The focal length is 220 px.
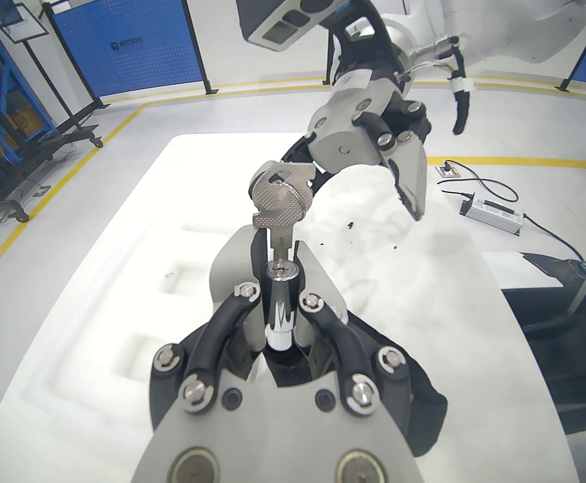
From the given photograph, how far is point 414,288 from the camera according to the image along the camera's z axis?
0.280m

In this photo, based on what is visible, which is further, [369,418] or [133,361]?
[133,361]

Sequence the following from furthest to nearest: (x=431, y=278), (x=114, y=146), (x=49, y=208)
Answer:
(x=114, y=146) > (x=49, y=208) > (x=431, y=278)

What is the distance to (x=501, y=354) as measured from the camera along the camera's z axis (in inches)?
8.75

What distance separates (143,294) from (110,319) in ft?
0.132

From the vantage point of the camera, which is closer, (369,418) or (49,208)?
(369,418)

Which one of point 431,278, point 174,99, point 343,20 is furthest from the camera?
point 174,99

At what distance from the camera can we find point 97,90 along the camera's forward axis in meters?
2.729

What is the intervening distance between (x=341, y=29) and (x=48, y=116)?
3525mm

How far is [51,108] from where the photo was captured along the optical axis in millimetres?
2195

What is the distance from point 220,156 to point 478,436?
0.589 metres

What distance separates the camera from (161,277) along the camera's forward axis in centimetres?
26.3

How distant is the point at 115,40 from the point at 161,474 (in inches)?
148.85

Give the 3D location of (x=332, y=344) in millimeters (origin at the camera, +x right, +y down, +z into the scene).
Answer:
(17, 33, 72)

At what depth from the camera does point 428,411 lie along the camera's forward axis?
18.4 centimetres

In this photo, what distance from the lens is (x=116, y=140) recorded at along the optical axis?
2.065 meters

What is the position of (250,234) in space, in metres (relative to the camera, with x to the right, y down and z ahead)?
(-0.015, -0.006, 0.109)

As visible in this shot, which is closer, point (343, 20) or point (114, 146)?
point (343, 20)

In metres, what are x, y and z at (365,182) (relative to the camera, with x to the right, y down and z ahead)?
(0.166, -0.125, 0.426)

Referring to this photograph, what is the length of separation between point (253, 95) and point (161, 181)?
261.5 centimetres

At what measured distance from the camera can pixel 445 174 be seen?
1.397m

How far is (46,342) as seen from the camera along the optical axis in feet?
0.770

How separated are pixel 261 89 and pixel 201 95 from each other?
75.8cm
